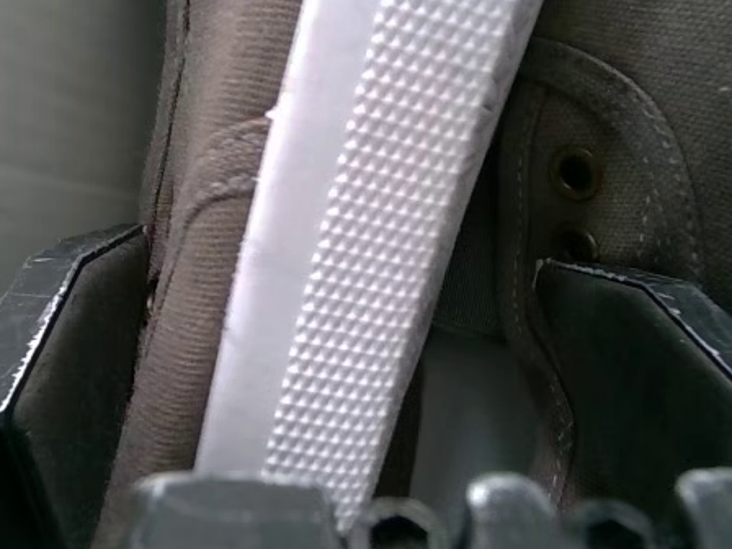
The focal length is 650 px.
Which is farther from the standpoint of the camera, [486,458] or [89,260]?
[486,458]

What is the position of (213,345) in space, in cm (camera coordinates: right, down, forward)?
(-1.7, 0.8, 7.2)

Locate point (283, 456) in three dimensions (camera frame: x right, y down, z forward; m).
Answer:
(-0.009, 0.020, 0.070)

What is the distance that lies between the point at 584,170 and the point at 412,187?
4.0 centimetres

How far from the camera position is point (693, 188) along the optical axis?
3.42 inches

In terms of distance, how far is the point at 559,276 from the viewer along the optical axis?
98 mm

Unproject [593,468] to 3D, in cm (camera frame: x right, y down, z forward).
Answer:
(3.1, 2.7, 9.4)

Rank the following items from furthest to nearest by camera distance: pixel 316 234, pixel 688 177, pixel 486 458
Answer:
1. pixel 486 458
2. pixel 688 177
3. pixel 316 234

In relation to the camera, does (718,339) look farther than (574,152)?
No

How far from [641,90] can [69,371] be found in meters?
0.079

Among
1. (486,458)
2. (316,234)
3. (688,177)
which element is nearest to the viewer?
(316,234)

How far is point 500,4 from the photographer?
0.216ft

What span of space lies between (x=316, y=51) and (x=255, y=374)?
33 millimetres

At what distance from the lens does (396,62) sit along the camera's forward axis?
63mm

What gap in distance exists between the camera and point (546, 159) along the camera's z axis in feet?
0.317

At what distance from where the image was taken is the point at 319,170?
0.064 m

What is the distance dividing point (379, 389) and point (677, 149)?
0.166 feet

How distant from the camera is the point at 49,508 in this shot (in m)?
0.061

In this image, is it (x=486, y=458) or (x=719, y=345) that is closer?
(x=719, y=345)

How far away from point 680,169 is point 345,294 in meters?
0.050

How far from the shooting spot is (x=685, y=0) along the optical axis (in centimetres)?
8.4

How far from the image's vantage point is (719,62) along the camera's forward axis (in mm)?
83

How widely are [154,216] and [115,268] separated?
0.065 feet
